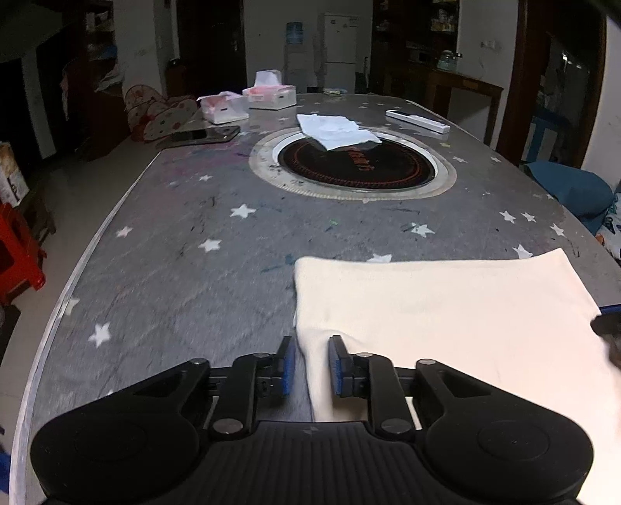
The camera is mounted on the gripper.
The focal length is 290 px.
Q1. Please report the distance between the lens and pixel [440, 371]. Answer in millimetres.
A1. 85 mm

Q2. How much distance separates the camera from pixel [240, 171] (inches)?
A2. 14.3 in

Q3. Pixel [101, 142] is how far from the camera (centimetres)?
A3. 248.4 cm

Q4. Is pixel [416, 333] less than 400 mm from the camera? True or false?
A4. true

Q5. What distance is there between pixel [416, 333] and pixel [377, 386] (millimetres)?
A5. 104 mm

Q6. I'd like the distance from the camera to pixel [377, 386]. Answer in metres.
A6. 0.080 m

